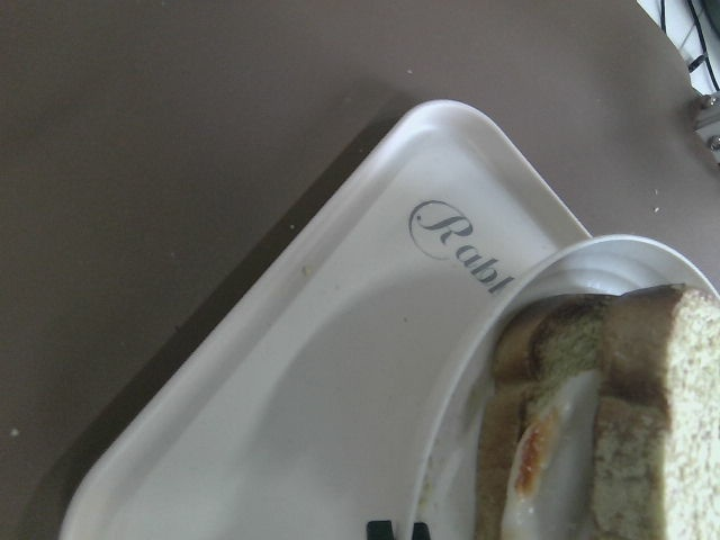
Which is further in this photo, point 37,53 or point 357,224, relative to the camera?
point 357,224

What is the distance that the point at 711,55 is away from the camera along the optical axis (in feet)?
1.81

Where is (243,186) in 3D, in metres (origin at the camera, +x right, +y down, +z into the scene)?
(-0.040, -0.030, 0.179)

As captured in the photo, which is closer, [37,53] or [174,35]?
[37,53]

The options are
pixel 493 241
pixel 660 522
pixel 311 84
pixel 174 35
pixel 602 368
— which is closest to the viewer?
pixel 660 522

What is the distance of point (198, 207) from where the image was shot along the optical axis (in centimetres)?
17.0

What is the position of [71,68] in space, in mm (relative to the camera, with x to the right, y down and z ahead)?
(-88, -63, 159)

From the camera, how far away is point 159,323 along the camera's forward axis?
0.16 meters

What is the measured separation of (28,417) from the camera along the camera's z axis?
0.14m

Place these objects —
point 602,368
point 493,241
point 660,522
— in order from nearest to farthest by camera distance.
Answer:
point 660,522 → point 602,368 → point 493,241

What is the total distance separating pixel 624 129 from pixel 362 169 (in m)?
0.18

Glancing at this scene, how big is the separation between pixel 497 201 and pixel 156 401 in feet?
0.52

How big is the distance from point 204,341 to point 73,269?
43 millimetres

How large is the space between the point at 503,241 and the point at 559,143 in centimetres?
6.9

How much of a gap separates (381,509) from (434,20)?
202 millimetres

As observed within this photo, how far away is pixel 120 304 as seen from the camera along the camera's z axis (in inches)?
6.11

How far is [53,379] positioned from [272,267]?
0.07m

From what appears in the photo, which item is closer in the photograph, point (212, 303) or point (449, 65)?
point (212, 303)

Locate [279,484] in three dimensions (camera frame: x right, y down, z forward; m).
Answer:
(-0.026, 0.067, 0.167)

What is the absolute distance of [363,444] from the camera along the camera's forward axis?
0.18m

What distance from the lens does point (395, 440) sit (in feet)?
0.62

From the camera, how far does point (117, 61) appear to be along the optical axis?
0.544ft

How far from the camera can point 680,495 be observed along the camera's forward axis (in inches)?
5.18
